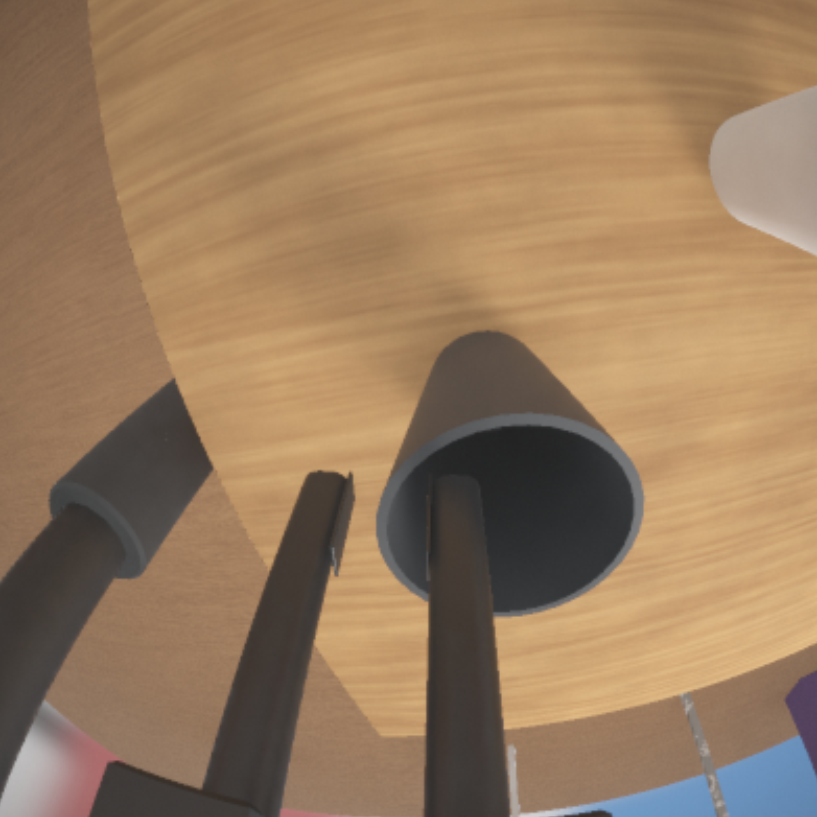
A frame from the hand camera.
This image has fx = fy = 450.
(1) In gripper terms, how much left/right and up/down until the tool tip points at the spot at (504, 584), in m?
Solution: Slide 0.034 m to the right and 0.050 m down.
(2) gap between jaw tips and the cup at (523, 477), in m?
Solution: It's 0.087 m.
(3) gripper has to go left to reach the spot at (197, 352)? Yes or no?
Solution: yes
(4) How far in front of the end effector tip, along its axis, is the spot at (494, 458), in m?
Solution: 0.076 m along the approach axis.
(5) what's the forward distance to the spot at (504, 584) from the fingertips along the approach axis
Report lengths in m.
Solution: 0.010 m.
